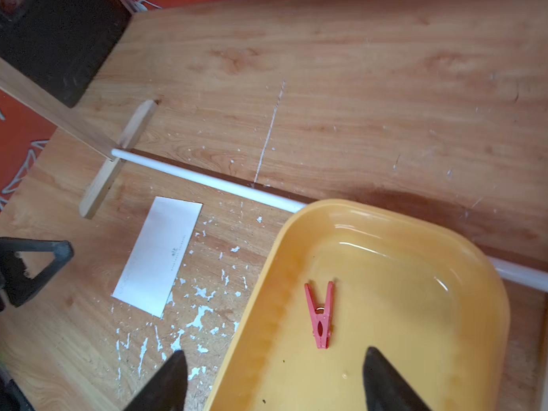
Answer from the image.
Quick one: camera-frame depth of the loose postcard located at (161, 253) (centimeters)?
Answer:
approx. 36.3 cm
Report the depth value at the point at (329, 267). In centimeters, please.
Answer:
approx. 27.1 cm
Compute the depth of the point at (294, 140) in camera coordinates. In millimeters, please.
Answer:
approx. 356 mm
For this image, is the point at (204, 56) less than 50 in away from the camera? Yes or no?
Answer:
yes
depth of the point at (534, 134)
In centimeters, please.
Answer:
approx. 25.3 cm
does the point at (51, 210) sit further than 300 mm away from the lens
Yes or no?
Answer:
yes
